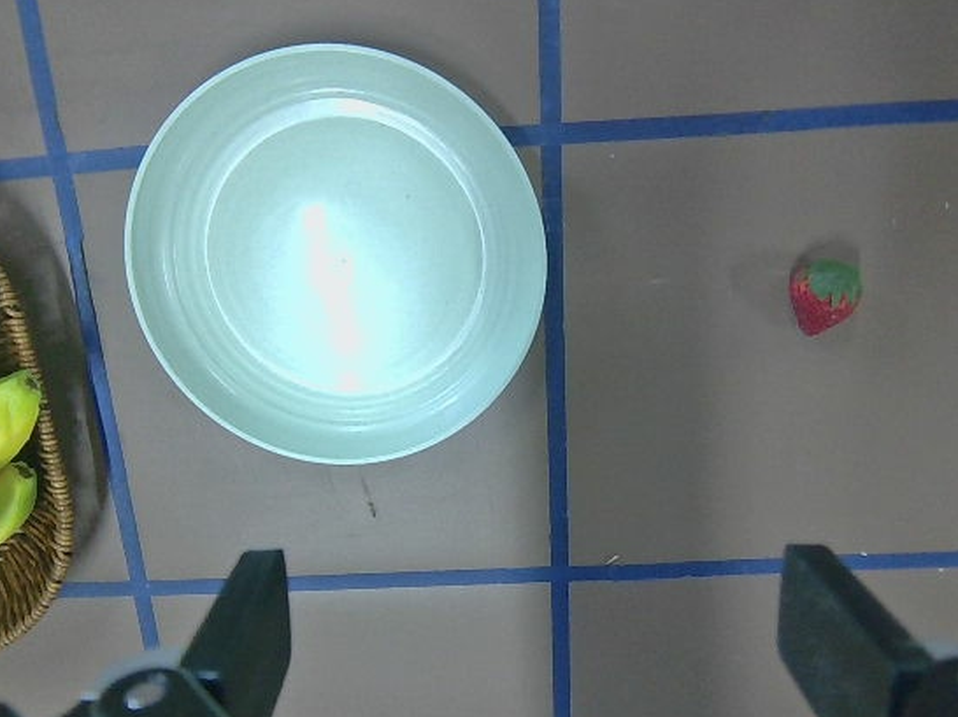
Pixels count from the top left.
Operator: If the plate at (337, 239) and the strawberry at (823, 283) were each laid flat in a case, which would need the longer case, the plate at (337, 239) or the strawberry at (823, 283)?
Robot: The plate
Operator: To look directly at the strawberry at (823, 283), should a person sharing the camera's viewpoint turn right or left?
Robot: Right
